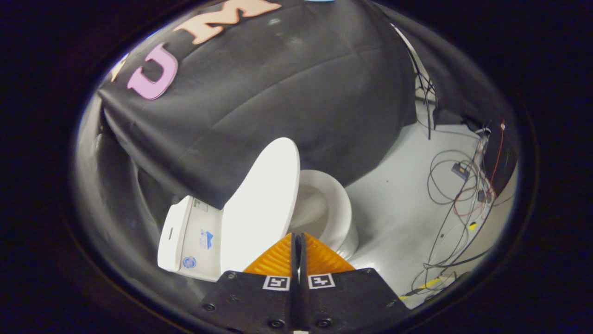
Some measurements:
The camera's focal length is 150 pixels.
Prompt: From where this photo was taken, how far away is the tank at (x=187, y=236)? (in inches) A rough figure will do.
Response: Roughly 13 inches from the viewpoint.

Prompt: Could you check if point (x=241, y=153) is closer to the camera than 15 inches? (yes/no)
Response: no

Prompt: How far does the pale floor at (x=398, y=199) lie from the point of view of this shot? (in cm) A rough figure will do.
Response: Its depth is about 47 centimeters.

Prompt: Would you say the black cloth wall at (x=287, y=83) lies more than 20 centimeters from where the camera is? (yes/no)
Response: yes

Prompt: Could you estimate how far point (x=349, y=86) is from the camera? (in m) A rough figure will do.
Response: 0.43 meters.

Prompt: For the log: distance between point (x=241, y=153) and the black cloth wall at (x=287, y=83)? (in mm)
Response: Straight line: 349 millimeters.

